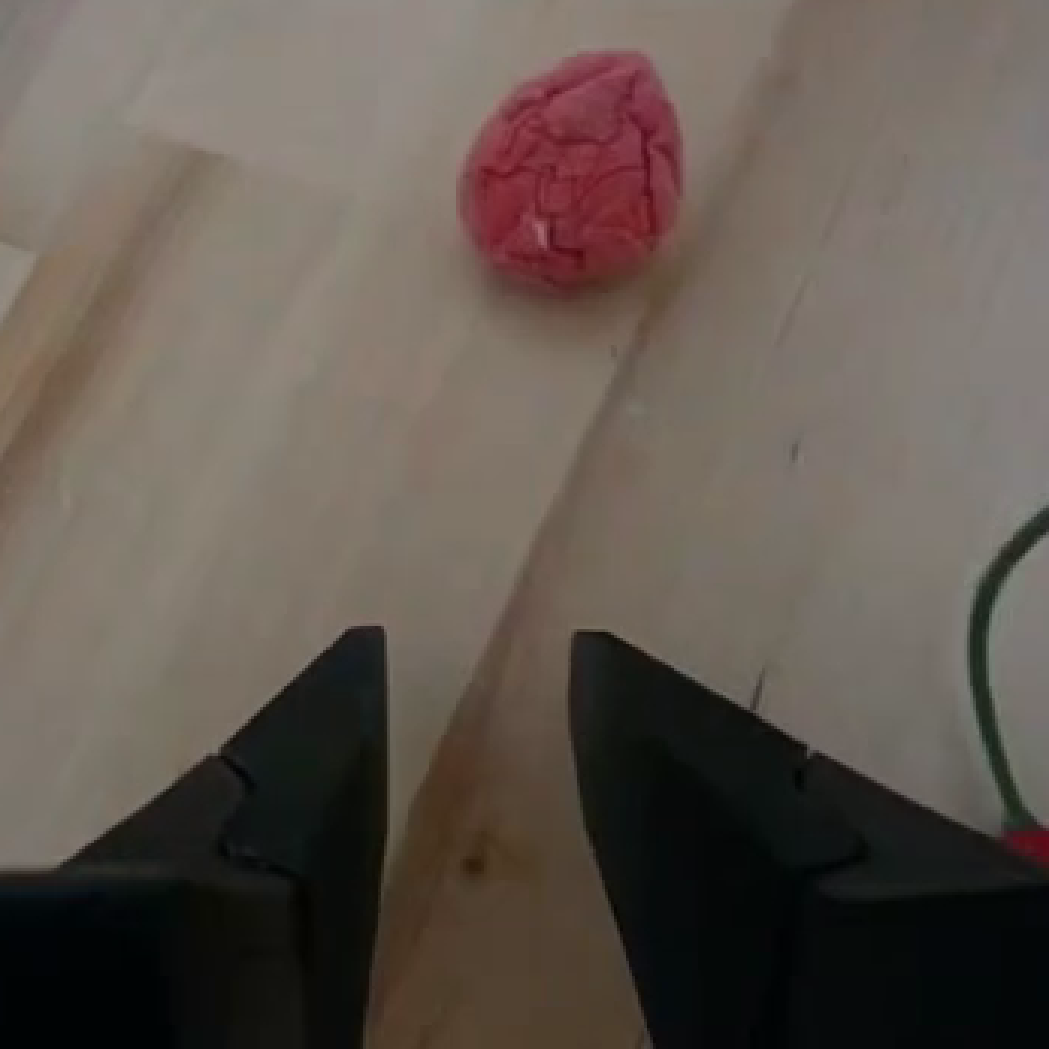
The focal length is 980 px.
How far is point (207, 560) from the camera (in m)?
0.14
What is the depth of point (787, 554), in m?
0.12
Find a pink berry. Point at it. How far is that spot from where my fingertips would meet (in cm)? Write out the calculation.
Where the fingertips would meet: pixel (480, 684), depth ≈ 11.0 cm
Pink berry: pixel (569, 167), depth ≈ 12.1 cm
Forward = object depth − fingertip depth = 12.1 − 11.0 = 1.1 cm
Right of the fingertips ≈ 1.2 cm
Down from the fingertips ≈ -6.2 cm
Total distance = √(forward² + right² + down²) = √(1.1² + 1.2² + (-6.2)²) = 6.4 cm
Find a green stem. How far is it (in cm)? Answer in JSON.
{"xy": [984, 666], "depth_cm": 11.2}
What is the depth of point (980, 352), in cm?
12.1
